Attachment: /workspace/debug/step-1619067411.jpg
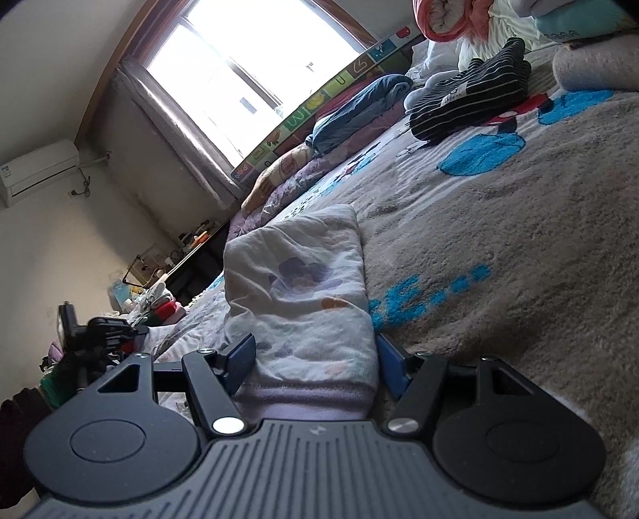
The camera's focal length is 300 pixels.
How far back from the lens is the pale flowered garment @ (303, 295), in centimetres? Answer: Around 17.2cm
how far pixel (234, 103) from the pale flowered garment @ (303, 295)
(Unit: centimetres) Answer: Around 204.0cm
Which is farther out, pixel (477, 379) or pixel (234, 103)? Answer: Pixel (234, 103)
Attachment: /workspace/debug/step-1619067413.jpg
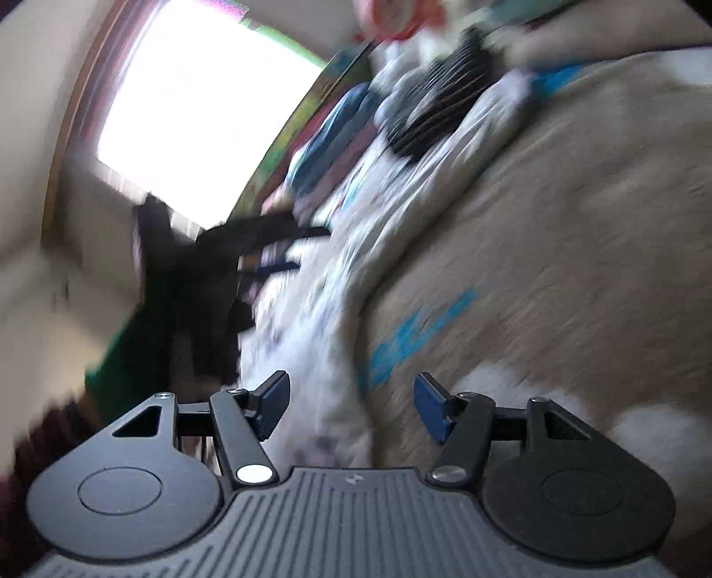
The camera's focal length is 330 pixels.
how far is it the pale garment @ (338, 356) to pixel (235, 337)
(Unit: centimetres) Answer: Around 7.7cm
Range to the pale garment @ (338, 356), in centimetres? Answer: Around 22.2cm
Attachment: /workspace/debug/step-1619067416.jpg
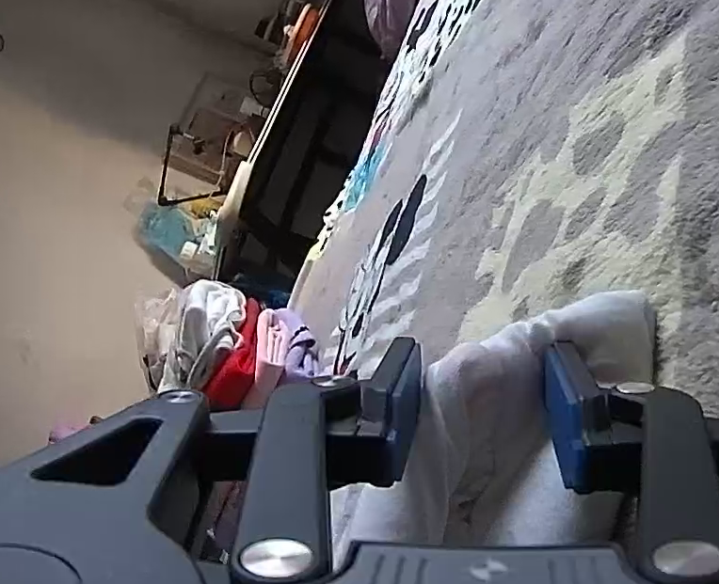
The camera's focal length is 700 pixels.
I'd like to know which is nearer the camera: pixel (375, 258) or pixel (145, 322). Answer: Pixel (375, 258)
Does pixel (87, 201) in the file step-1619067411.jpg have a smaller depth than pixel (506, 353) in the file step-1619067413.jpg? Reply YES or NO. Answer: NO
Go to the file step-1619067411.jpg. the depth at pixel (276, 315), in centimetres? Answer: Around 15.9cm
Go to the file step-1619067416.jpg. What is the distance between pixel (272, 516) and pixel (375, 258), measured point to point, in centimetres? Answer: Around 52.8cm
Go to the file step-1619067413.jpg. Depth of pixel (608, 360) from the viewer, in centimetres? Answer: Around 7.8cm
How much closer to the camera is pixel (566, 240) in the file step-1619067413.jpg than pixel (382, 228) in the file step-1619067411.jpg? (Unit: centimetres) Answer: 13.7cm
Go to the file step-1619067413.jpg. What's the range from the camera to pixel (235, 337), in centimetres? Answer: Around 22.9cm
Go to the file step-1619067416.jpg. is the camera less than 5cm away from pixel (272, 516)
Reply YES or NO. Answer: NO
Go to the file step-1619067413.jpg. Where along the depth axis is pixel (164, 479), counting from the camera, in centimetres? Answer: Around 4.8cm
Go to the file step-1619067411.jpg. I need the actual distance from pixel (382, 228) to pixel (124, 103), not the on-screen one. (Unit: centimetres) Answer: Around 256.5cm
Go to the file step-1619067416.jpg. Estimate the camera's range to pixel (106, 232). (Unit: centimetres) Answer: Around 204.8cm
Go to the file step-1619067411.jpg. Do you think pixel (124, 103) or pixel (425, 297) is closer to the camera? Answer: Pixel (425, 297)
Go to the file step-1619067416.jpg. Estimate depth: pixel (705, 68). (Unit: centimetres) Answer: Around 15.5cm
